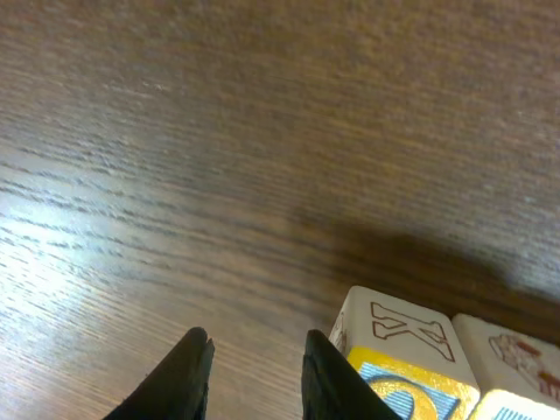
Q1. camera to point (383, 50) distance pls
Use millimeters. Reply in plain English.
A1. Measured from the camera, point (383, 50) is 97 mm away.

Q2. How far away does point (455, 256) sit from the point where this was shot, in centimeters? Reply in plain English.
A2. Point (455, 256) is at a depth of 10.9 cm.

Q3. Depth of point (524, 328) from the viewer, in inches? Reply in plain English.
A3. Point (524, 328) sits 4.4 in from the camera.

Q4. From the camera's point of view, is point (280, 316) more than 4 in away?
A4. Yes

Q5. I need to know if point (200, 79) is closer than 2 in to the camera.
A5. No

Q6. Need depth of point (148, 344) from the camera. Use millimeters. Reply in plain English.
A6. Point (148, 344) sits 138 mm from the camera.

